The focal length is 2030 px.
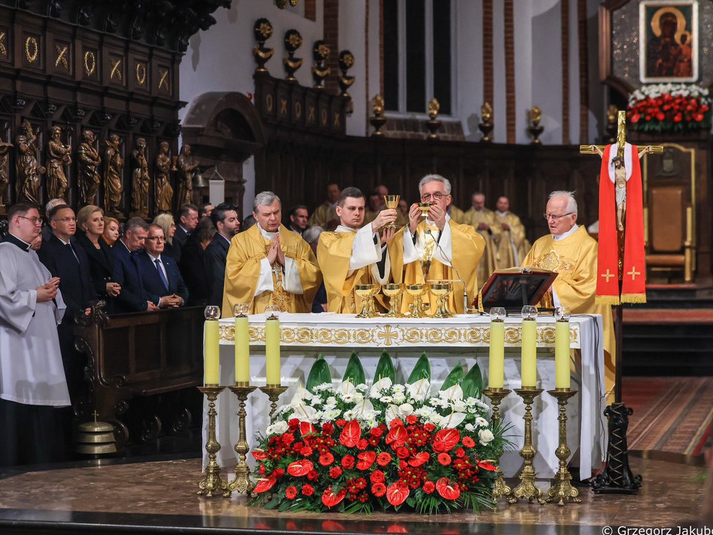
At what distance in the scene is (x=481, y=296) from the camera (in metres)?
10.6

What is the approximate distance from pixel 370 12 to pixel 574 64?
4.93 m

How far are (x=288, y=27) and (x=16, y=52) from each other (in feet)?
32.6

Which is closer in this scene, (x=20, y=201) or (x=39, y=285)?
(x=39, y=285)

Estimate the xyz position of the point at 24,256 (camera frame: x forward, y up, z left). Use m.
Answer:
(12.47, 0.07, 2.04)

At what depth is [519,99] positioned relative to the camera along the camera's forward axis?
34.3 metres

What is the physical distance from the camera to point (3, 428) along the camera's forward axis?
481 inches

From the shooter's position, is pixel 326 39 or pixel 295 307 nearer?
pixel 295 307

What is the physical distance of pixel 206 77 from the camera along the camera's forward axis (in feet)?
73.8

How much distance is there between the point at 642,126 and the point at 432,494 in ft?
73.6

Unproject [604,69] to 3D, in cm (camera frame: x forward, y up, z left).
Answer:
(3293, 320, -402)

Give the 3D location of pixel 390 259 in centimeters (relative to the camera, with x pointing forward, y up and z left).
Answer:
(1123, 5, -19)

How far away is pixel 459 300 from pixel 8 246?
2.90 m

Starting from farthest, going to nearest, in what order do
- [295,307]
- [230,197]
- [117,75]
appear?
[230,197] > [117,75] > [295,307]

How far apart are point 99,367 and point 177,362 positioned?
1.75m

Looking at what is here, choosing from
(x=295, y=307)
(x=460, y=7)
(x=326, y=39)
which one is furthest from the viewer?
(x=460, y=7)

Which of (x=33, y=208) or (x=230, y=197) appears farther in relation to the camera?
(x=230, y=197)

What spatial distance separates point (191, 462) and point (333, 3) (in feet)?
57.1

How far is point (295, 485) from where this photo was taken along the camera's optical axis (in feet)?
30.5

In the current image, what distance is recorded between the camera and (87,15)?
18143 millimetres

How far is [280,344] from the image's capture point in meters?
10.1

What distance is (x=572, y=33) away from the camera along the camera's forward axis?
34766 millimetres

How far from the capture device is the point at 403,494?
898 cm
